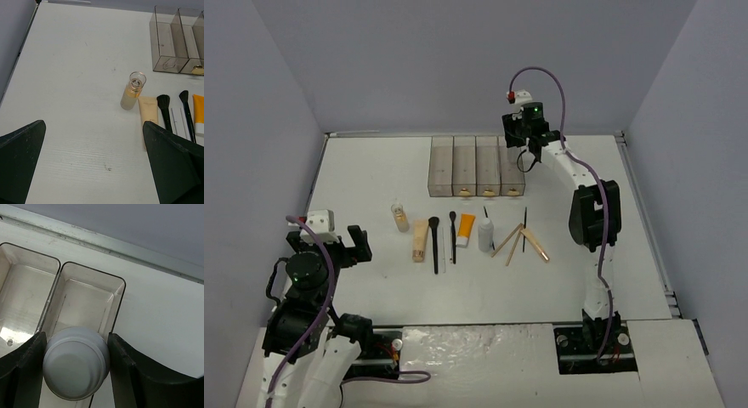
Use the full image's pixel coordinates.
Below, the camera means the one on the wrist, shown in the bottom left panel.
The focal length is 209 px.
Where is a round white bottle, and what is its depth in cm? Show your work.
Position in the image: (76, 363)
Edge pixels: (76, 326), (76, 400)
Size in pixels = 400 − 326 = 74 px
True size ≈ 3.8 cm
Distance = focal length × true size ÷ size in pixels = 209 × 3.8 ÷ 74 = 10.7 cm
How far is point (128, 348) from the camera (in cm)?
10.9
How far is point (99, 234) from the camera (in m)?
0.335
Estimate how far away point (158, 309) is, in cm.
30.0
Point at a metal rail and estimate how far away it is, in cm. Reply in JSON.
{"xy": [120, 245], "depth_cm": 33.3}
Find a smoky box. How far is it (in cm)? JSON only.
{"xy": [91, 277], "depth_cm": 27.3}
